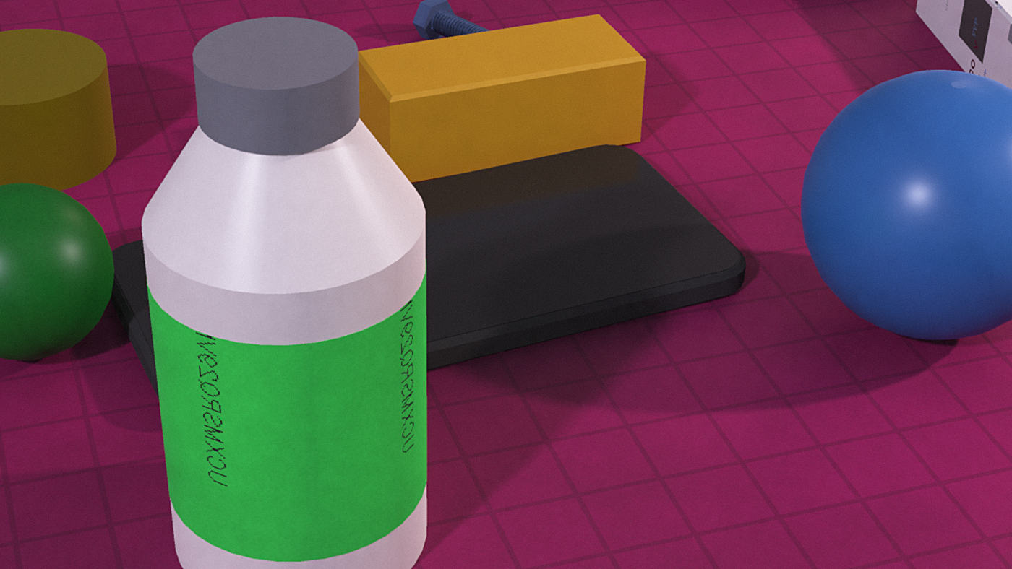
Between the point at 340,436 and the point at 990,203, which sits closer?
the point at 340,436

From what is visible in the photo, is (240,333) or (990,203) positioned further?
(990,203)

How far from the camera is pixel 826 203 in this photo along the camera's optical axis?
0.435 meters

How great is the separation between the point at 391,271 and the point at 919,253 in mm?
144

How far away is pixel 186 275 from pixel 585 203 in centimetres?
18.4

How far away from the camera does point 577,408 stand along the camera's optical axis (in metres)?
0.433

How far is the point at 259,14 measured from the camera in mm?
613

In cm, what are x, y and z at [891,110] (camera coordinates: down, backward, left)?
(-4.1, -43.0, -9.1)

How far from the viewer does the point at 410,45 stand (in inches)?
20.81

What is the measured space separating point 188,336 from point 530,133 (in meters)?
0.204

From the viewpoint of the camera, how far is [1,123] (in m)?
0.497

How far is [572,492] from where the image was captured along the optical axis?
16.02 inches

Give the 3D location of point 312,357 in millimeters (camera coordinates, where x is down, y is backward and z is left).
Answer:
(14, -337, 36)

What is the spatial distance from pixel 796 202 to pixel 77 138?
0.668 ft

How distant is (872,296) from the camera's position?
1.425ft

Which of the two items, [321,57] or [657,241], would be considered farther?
[657,241]

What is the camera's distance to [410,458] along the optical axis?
14.51 inches

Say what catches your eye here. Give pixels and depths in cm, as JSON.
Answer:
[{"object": "block", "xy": [502, 96], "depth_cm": 51.4}, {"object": "bolt", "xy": [442, 21], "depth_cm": 59.1}]
